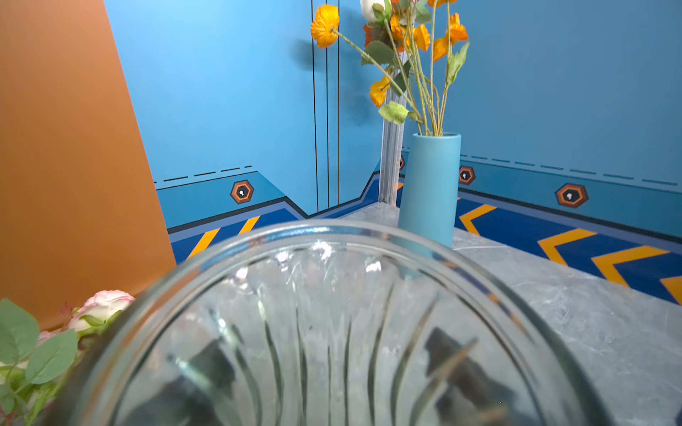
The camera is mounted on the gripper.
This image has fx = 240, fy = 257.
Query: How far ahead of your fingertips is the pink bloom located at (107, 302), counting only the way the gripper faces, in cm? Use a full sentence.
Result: Moving straight along its axis, the tool tip reaches the level of the pink bloom located at (107, 302) after 15.0 cm.
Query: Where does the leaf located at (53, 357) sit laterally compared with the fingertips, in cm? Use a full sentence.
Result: Measured sideways from the fingers, the position of the leaf located at (53, 357) is 25.9 cm to the left.
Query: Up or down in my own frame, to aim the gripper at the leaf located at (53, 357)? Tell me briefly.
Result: It's down in the gripper's frame.
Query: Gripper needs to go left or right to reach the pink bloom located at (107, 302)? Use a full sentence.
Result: Measured against the claw, the pink bloom located at (107, 302) lies left.
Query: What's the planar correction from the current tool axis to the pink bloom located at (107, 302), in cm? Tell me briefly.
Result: Go 26.6 cm to the left and 13.4 cm down.
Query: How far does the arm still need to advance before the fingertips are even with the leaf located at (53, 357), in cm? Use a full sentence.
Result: The forward distance from the fingertips along the gripper's axis to the leaf located at (53, 357) is 8.3 cm.
